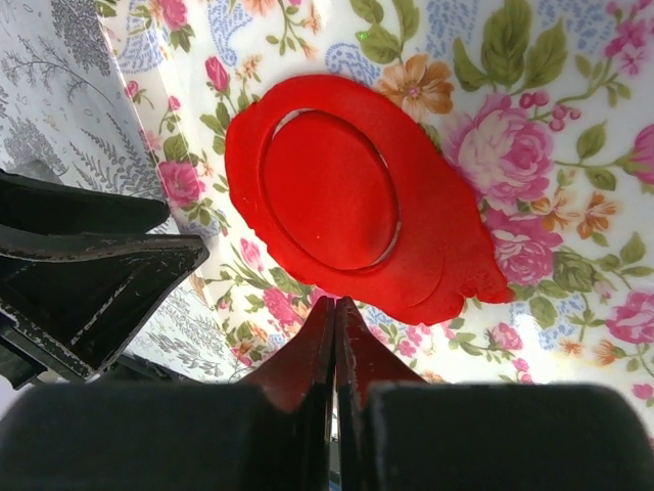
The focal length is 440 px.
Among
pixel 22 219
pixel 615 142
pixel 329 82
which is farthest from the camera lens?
pixel 22 219

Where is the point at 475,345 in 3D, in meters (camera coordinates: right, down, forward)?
(0.057, 0.038, 0.168)

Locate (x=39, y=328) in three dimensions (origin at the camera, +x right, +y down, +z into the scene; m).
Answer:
(-0.116, 0.034, 0.180)

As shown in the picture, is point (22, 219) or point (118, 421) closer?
point (118, 421)

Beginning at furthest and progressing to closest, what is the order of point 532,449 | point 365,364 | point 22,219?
point 22,219
point 365,364
point 532,449

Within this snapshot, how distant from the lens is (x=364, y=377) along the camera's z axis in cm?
7.9

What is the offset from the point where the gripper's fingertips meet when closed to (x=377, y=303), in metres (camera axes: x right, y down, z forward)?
(0.018, 0.004, 0.037)

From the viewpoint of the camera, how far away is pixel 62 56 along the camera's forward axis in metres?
0.25

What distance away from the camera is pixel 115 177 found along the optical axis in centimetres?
29.1

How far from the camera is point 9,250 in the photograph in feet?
0.53

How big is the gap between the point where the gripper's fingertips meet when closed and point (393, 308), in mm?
41

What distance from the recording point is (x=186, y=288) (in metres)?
0.31

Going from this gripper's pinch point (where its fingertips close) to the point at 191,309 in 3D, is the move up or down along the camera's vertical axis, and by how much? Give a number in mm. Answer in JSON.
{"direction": "down", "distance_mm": 27}

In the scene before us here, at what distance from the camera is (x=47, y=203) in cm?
22.2

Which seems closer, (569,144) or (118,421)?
(118,421)

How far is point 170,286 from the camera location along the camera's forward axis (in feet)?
0.76

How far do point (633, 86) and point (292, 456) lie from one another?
0.353ft

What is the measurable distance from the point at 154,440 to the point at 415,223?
0.13 metres

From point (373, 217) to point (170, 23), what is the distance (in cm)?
11.7

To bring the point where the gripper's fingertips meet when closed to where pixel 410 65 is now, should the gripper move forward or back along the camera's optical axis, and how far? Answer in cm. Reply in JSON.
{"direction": "back", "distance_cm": 2.0}

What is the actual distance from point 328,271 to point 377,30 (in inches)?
3.91

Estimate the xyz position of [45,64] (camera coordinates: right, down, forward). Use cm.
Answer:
(-17.0, -10.9, 27.0)

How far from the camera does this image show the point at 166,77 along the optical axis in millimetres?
201

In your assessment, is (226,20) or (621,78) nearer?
(621,78)

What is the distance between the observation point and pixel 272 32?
0.502 feet

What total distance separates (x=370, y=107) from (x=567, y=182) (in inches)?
2.45

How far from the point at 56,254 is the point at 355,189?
0.12 metres
